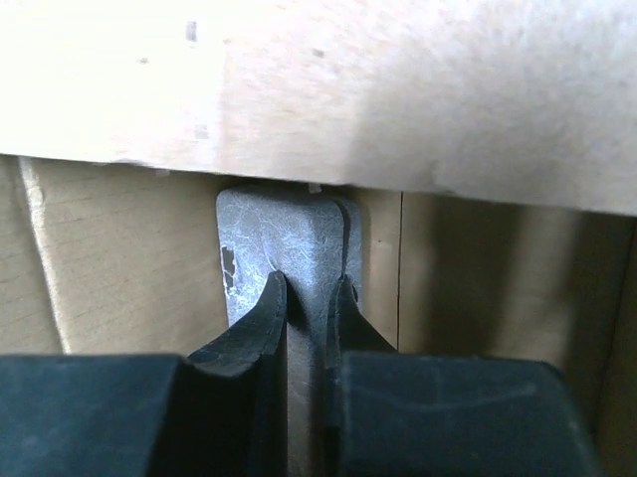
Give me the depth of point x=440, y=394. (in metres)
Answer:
~0.037 m.
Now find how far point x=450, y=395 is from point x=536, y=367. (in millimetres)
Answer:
~10 mm.
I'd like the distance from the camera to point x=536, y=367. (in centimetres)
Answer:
~3.9 cm.
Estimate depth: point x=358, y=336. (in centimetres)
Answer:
~9.6 cm.
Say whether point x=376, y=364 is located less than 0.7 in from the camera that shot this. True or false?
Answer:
False.
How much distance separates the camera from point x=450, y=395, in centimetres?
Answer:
~3.7 cm.
